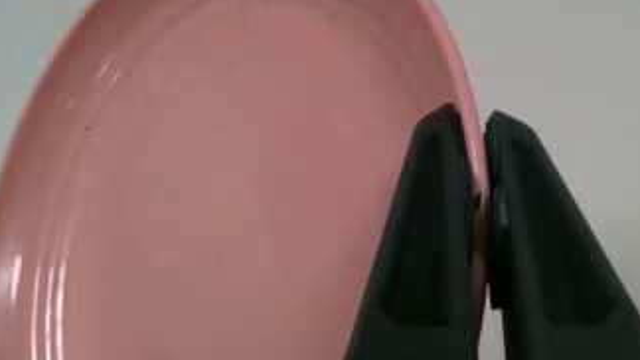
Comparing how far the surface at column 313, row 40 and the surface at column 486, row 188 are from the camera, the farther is the surface at column 313, row 40.
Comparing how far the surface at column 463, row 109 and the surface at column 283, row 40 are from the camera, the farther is the surface at column 283, row 40.
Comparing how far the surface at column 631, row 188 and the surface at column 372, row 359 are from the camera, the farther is the surface at column 631, row 188.
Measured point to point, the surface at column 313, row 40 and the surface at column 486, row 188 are seven centimetres apart.
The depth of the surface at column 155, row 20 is nineteen centimetres.
